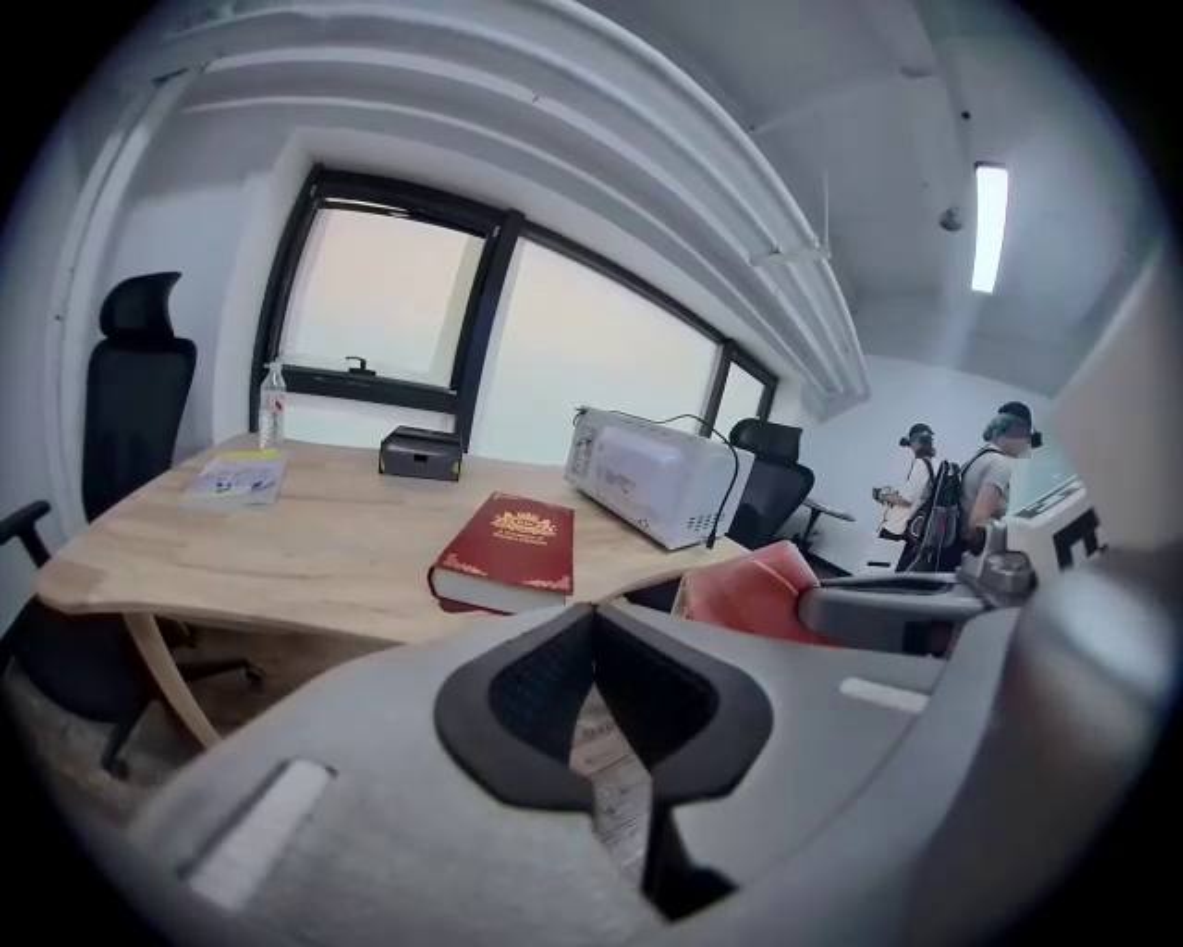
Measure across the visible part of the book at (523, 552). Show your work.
Real size ≈ 17.8 cm
Edges: (443, 551), (572, 554)
Size in pixels = √((572 − 443)² + (554 − 551)²) = 129 px
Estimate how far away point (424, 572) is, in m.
0.34
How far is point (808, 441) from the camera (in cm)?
280.8
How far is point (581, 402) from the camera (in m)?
1.52
